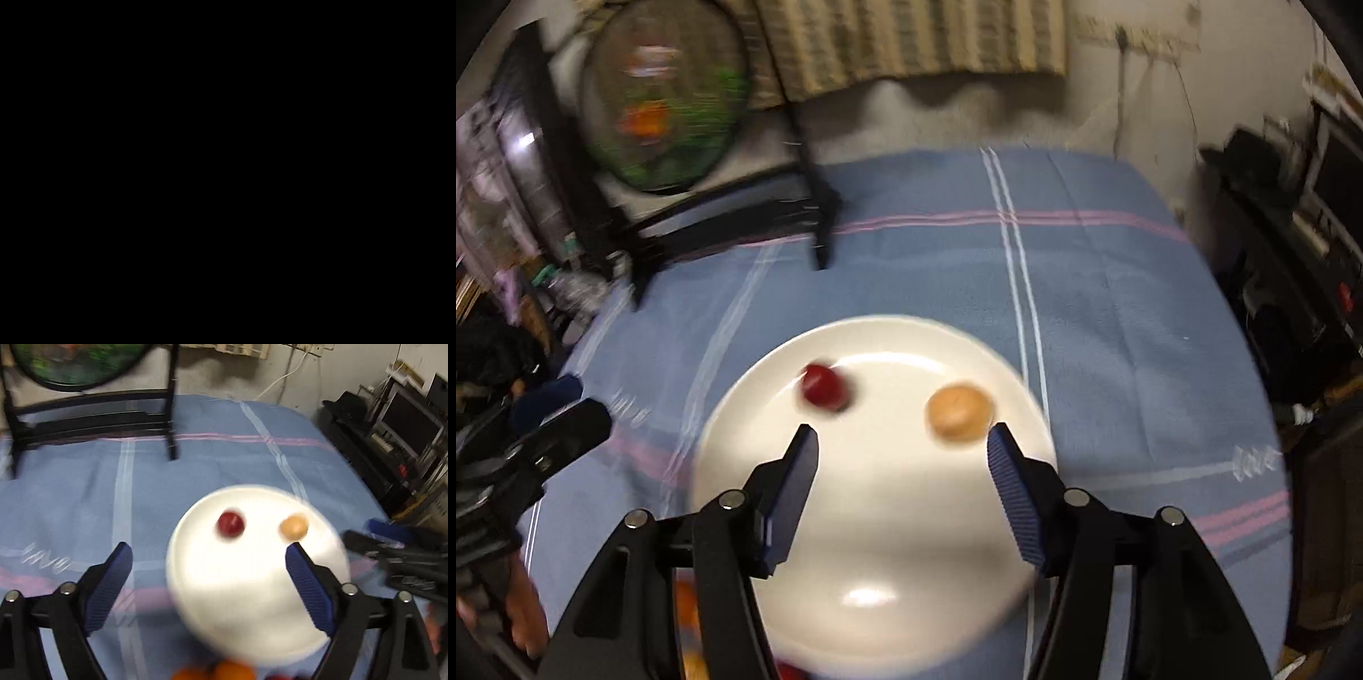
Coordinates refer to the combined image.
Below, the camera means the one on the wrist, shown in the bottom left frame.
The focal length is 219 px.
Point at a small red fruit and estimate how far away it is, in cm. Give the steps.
Position in the image: (230, 524)
Endpoints: (216, 522), (244, 526)
Apparent span = sqrt((244 - 216)^2 + (526 - 522)^2) = 28 px
Real span: about 3.8 cm
Depth = focal length * real span / apparent span = 219 * 3.8 / 28 = 29.7 cm
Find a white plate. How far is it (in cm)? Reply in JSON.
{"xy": [244, 607], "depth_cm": 23.2}
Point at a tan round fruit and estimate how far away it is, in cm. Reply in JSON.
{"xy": [294, 528], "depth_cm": 29.6}
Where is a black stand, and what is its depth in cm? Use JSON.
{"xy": [94, 415], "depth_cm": 37.1}
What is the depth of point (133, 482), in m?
0.350
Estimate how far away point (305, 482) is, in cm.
40.2
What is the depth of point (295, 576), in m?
0.099
